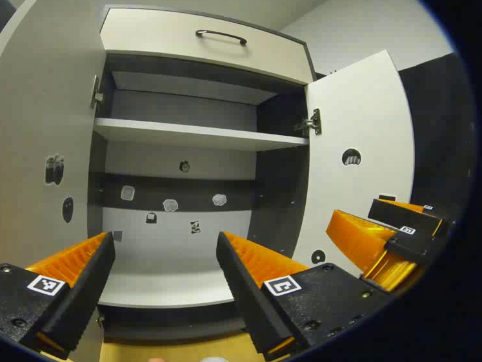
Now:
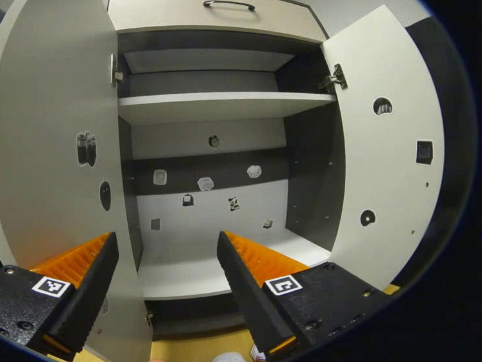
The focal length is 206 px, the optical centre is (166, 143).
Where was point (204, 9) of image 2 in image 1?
[195, 38]
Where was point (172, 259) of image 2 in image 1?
[128, 271]
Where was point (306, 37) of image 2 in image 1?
[292, 78]
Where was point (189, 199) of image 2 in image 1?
[152, 217]
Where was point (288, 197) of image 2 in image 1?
[249, 227]
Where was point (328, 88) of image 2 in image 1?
[303, 131]
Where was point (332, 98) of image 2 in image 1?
[304, 142]
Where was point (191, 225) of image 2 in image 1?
[152, 241]
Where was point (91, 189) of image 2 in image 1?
[55, 203]
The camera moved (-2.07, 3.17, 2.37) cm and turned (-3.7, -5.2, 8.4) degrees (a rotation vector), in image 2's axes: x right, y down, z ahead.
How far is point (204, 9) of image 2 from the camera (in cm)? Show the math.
Same point in image 1: (195, 38)
Lens distortion: too large to triangulate
Depth ≈ 33.7 cm
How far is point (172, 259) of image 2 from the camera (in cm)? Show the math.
Same point in image 1: (128, 271)
Lens distortion: too large to triangulate
Depth ≈ 47.9 cm
